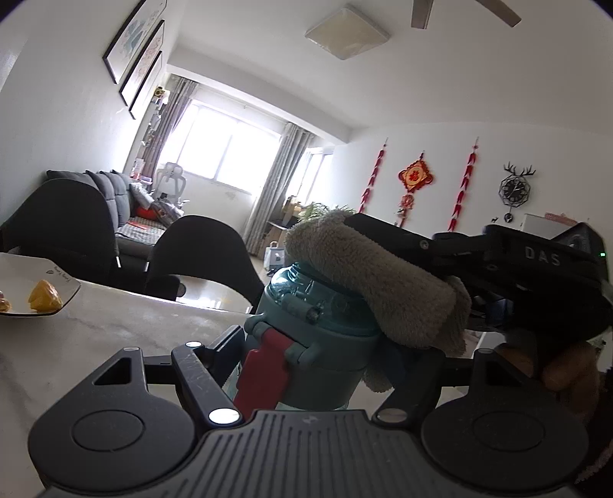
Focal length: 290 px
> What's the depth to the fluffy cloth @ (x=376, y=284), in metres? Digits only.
0.112
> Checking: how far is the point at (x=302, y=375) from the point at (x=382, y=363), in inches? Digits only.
1.4
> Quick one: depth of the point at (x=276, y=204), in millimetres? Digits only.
4852
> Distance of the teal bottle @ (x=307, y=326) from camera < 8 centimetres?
no
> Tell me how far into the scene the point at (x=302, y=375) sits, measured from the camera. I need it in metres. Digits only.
0.111
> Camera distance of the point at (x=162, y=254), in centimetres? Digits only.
93.0
